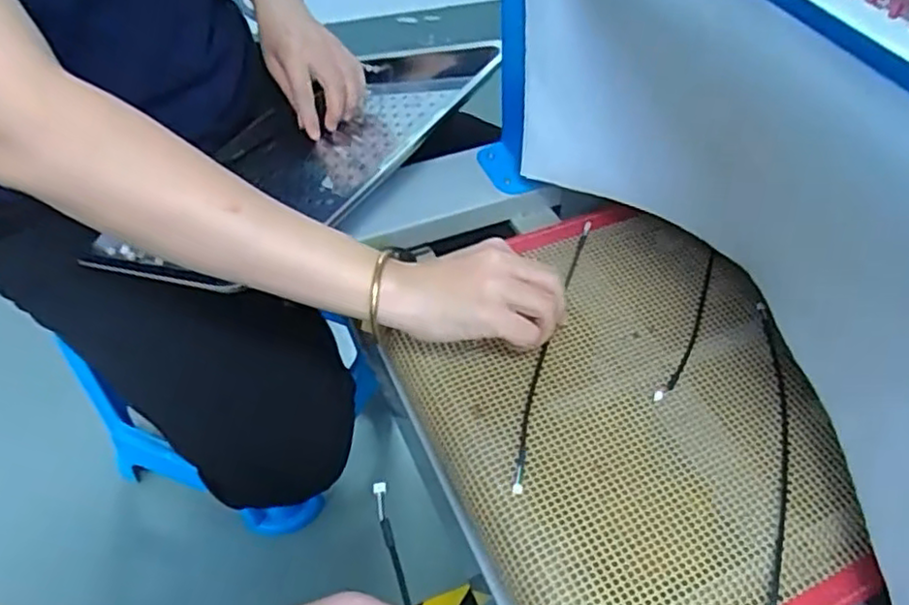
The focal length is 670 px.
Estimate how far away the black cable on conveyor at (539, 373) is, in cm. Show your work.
Edges: (583, 224), (513, 495)
Physical span ≈ 22.1 cm
Span in the image = √((583 − 513)² + (495 − 224)²) = 280 px
Distance = focal length × physical span / span in the image = 670 × 22.1 / 280 = 52.9 cm
